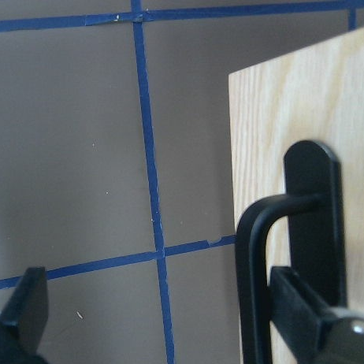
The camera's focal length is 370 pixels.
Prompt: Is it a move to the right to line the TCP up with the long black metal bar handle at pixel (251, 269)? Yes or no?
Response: Yes.

